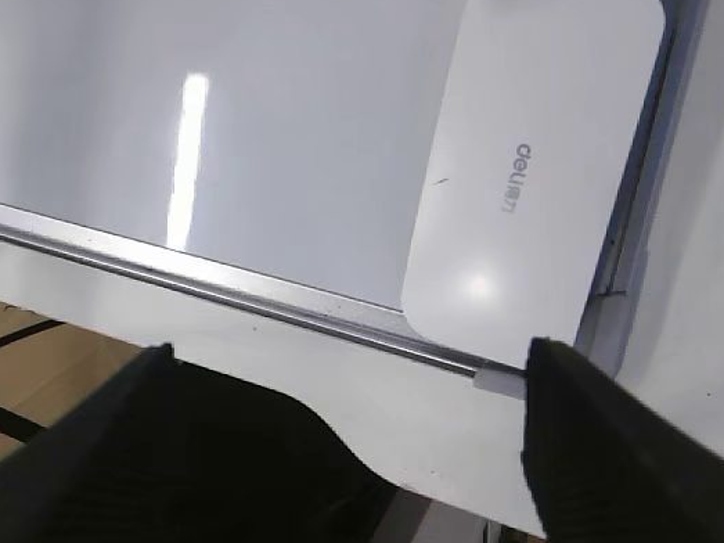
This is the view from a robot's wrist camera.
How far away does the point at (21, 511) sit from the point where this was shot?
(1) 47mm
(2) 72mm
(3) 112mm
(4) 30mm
2
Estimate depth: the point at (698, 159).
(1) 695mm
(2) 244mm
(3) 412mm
2
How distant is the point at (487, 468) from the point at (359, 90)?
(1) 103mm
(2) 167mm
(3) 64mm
2
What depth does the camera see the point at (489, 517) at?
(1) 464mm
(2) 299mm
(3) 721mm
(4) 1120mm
2
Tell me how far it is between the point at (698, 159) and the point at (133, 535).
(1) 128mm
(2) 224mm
2
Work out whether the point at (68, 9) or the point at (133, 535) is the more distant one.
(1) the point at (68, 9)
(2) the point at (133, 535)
1
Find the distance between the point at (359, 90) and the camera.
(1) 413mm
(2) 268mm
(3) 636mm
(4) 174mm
2
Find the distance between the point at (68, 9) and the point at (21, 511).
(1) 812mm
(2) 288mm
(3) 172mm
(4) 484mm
2
